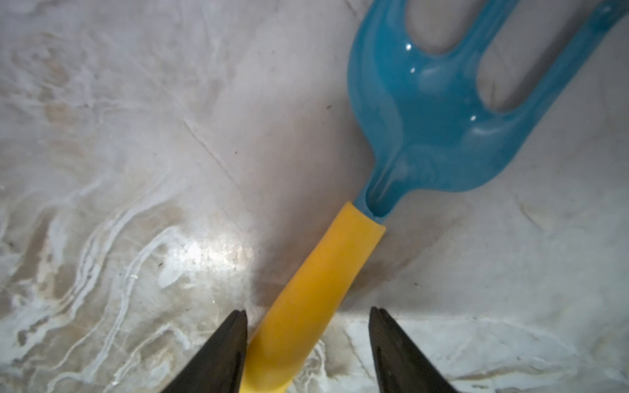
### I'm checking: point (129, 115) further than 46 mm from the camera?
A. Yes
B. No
A. Yes

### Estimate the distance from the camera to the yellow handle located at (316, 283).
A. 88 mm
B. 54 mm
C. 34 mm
A. 88 mm

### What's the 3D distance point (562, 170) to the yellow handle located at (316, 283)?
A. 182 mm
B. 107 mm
B. 107 mm

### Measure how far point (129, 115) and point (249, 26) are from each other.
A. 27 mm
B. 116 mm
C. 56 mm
C. 56 mm

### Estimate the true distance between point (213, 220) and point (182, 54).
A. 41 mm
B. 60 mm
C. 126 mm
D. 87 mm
B. 60 mm

